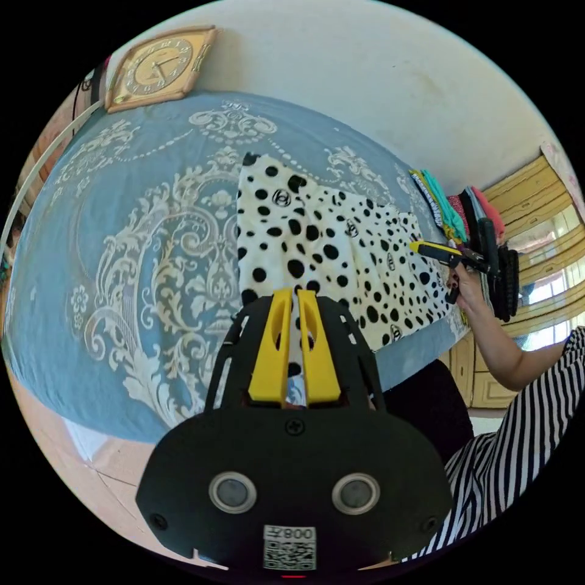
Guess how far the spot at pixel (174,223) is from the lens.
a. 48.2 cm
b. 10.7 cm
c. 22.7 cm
c.
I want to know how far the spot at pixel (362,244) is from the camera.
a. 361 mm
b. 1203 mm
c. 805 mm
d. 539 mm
a.
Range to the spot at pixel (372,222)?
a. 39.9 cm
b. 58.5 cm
a.
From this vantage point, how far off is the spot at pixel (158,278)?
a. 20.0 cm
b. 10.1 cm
a.
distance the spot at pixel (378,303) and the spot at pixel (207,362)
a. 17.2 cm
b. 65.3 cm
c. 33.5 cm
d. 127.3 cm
c.
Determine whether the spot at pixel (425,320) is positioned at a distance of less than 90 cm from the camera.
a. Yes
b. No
a.
